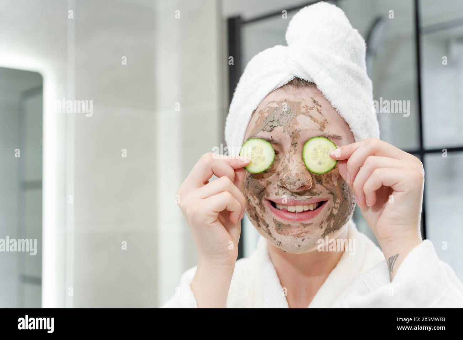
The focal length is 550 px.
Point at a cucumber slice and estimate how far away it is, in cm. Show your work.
Location: (319, 155)
Edges: (317, 137), (321, 174)
Size in pixels = sqrt((321 - 317)^2 + (174 - 137)^2) = 37 px
Real size: about 4.3 cm
Depth = focal length * real size / size in pixels = 550 * 4.3 / 37 = 63.9 cm
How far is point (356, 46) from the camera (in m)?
0.70
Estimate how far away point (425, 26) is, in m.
0.93
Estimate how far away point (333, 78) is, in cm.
67.5
